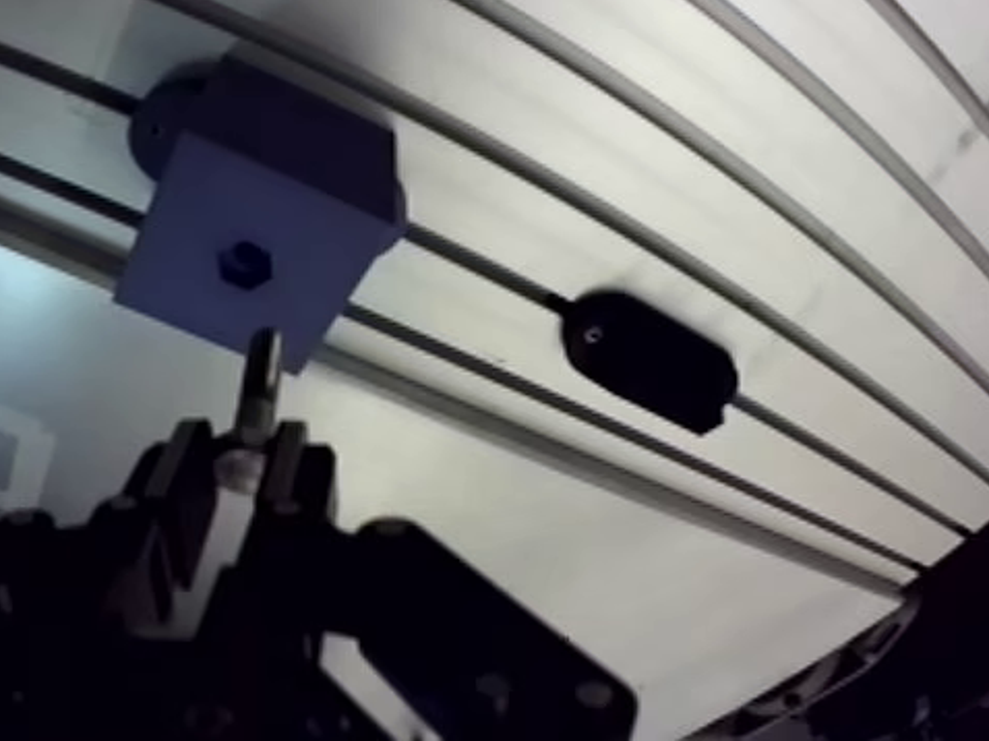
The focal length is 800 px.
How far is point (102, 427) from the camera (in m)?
0.395
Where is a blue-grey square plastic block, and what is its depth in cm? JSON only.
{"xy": [274, 220], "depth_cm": 24.7}
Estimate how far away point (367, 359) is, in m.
0.381
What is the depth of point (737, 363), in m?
0.377
